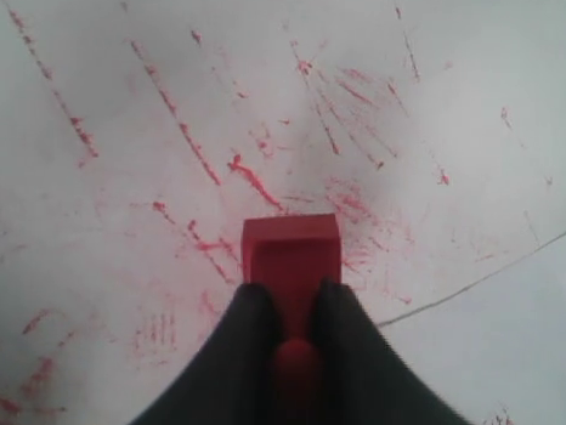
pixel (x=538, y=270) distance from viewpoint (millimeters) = 231
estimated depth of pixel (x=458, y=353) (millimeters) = 207
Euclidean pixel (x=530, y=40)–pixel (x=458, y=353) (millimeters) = 119
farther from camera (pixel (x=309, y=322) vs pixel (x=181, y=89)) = pixel (x=181, y=89)
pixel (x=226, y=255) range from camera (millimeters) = 156
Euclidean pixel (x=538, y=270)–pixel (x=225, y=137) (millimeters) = 143
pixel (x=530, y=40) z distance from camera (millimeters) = 224
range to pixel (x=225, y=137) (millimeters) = 153
